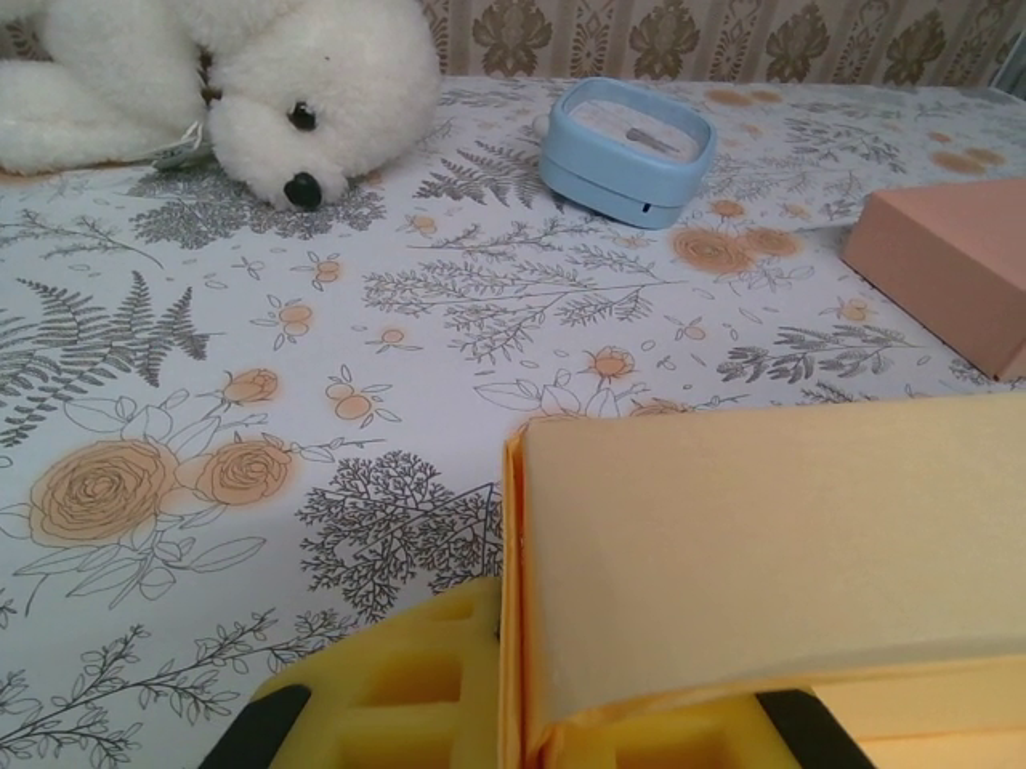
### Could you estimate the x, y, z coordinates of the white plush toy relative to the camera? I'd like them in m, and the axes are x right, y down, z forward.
-0.087, -0.136, 0.282

